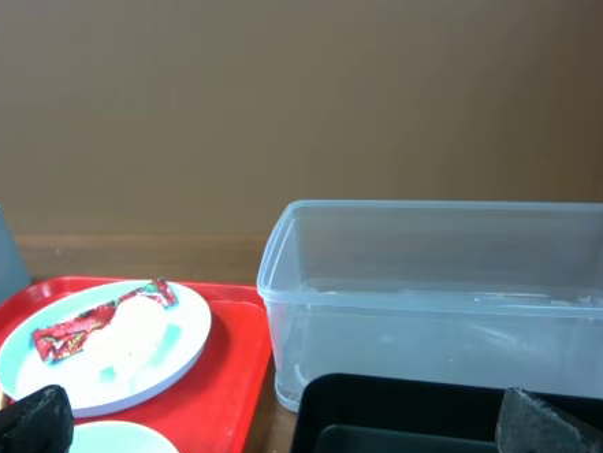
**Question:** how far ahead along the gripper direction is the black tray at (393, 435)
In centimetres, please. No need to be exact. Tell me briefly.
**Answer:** 15 cm forward.

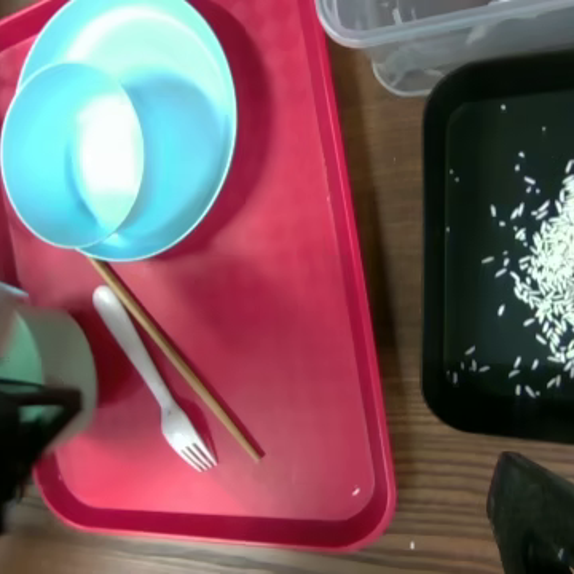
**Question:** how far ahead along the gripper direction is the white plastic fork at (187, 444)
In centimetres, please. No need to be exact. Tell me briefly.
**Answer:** 22 cm forward.

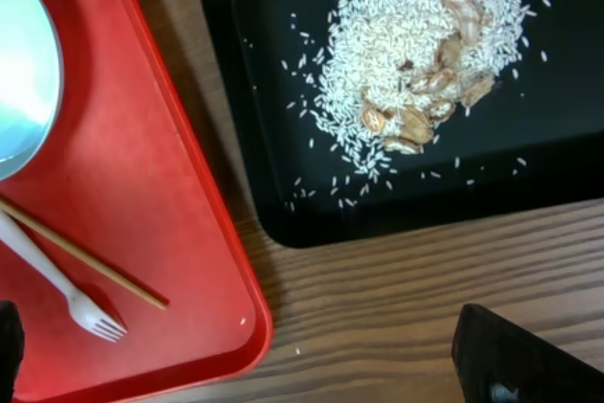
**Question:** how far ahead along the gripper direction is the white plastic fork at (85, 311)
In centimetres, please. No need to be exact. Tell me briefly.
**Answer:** 21 cm forward.

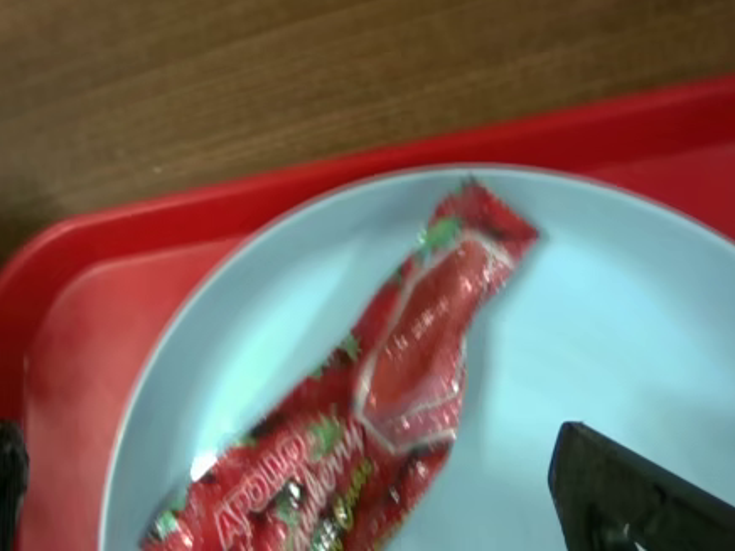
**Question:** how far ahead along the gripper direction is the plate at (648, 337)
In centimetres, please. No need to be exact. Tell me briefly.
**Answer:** 4 cm forward.

